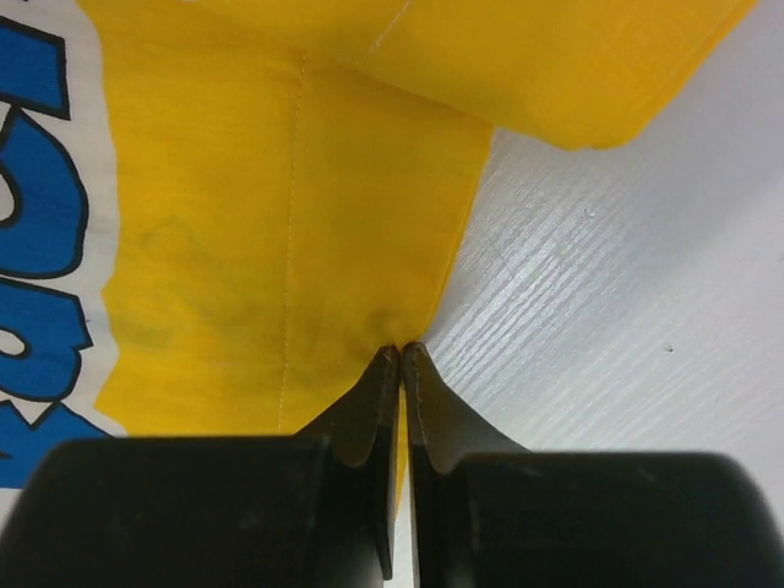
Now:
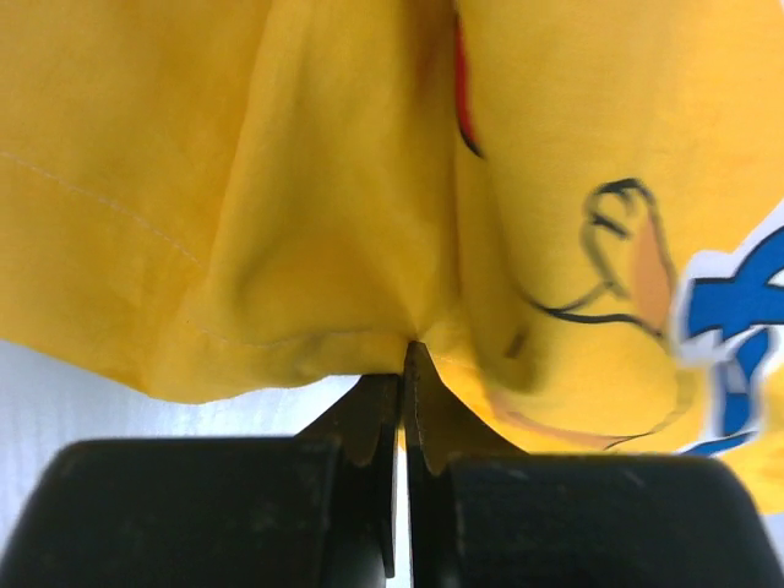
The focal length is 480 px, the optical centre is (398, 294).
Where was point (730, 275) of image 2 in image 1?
out of view
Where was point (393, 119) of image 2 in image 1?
out of view
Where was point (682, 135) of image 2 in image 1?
out of view
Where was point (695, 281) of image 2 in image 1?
out of view
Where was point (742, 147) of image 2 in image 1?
out of view
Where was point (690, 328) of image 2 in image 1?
out of view
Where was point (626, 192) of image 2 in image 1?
out of view
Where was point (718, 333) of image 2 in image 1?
out of view
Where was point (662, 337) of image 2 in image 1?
out of view
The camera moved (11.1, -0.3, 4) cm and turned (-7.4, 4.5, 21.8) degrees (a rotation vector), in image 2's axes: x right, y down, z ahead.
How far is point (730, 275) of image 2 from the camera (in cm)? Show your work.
In image 1: out of view, so can't triangulate
Depth ≈ 14.3 cm
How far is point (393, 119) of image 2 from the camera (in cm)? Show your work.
In image 1: out of view, so can't triangulate
Depth ≈ 10.8 cm
